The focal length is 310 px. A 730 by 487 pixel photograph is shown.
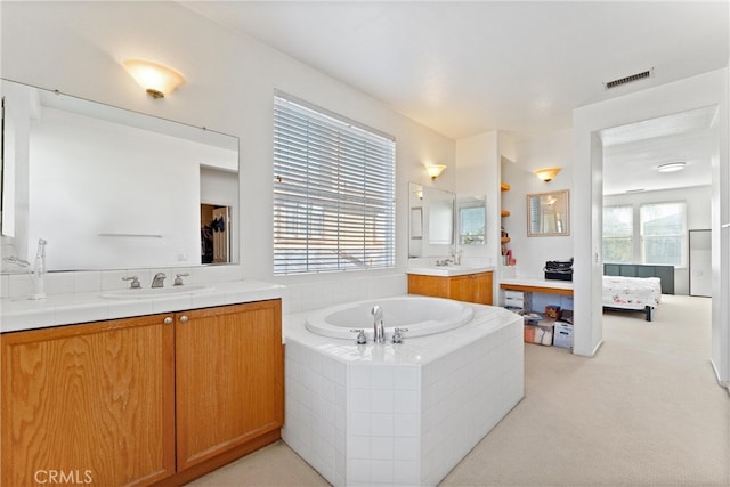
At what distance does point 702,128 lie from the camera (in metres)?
3.17

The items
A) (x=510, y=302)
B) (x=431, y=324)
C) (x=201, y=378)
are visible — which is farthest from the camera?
(x=510, y=302)

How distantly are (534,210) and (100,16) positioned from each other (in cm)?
463

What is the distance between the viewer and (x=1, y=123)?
1426mm

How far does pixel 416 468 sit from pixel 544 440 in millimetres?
942

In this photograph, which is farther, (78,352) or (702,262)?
(702,262)

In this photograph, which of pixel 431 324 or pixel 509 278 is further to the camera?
pixel 509 278

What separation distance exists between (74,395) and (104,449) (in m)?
0.27

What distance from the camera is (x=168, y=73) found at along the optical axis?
1.84 m

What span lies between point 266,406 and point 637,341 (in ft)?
14.1

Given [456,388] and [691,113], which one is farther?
[691,113]

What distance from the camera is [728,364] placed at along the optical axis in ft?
8.16

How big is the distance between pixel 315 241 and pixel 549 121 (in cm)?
317

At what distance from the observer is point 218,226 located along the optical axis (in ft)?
6.82

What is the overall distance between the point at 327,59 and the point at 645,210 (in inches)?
338

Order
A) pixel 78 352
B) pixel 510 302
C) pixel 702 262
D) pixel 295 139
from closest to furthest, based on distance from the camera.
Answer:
pixel 78 352 → pixel 295 139 → pixel 510 302 → pixel 702 262

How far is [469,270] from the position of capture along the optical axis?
140 inches

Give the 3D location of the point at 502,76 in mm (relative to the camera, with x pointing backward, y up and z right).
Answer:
(-2744, 1462, 1207)

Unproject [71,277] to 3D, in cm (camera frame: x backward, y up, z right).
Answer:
(-158, -17, -148)

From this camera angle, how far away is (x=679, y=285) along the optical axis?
707cm

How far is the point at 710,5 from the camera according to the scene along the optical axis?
189 cm

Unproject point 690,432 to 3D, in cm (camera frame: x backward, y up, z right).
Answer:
(-190, -115, 198)

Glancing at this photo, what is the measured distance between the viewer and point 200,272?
200 cm
